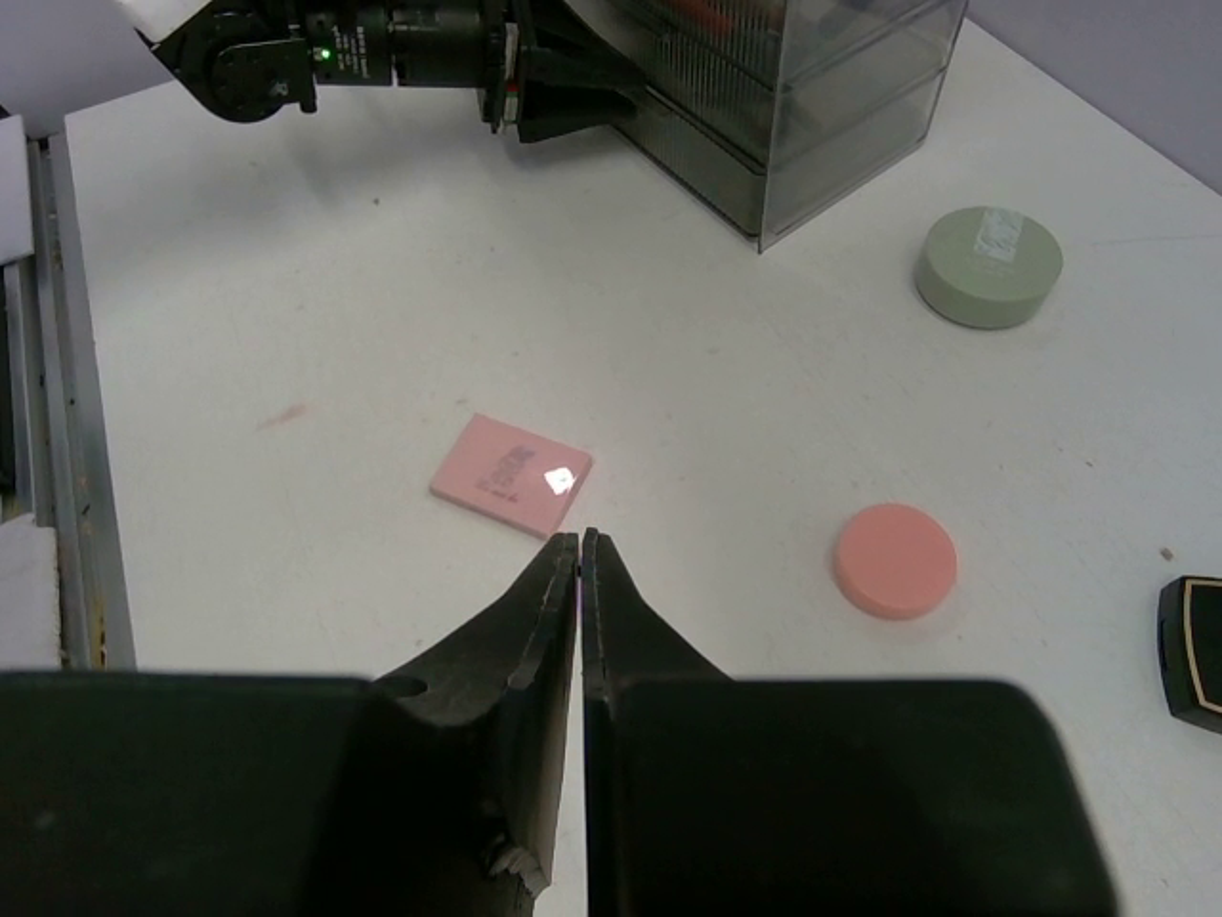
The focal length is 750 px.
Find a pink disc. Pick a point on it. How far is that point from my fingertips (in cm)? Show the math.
Where the fingertips would meet: pixel (579, 553), depth ≈ 14.9 cm
Pink disc: pixel (896, 560), depth ≈ 35.3 cm
Ahead = object depth - fingertip depth = 35.3 - 14.9 = 20.4 cm
Right of the fingertips ≈ 14.1 cm
Down from the fingertips ≈ 2.6 cm
Straight-line distance = √(ahead² + right² + down²) = √(20.4² + 14.1² + 2.6²) = 24.9 cm
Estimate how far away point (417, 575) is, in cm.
38.5
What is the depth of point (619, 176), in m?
0.532
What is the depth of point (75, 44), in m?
0.620
